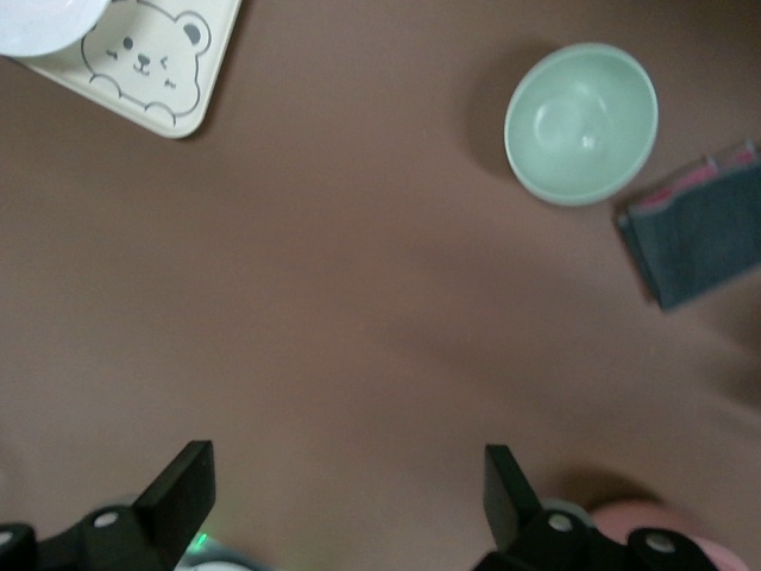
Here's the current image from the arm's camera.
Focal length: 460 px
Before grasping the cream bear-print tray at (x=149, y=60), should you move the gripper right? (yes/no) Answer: no
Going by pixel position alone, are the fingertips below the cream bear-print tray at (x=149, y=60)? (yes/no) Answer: yes
